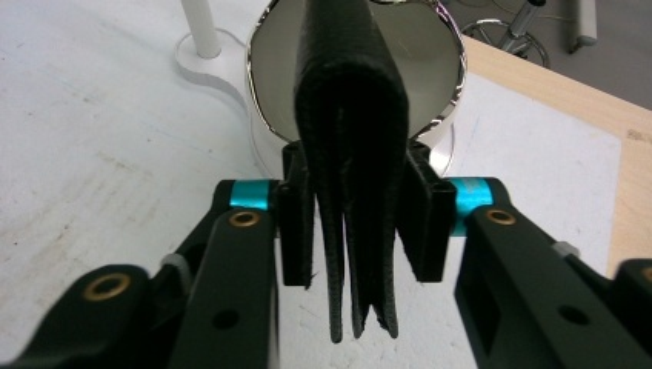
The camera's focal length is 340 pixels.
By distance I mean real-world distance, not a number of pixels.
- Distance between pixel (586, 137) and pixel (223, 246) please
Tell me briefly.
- Around 356 millimetres.
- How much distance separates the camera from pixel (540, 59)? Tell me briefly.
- Estimated at 1281 millimetres.
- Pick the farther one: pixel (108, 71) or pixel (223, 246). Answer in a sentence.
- Pixel (108, 71) is the farther one.
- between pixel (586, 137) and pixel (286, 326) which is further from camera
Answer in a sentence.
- Pixel (586, 137) is the more distant one.
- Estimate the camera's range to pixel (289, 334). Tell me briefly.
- About 210 millimetres.
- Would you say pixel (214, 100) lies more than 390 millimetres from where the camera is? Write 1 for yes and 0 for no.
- 0
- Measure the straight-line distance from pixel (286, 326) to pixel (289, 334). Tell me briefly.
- 5 millimetres or so.
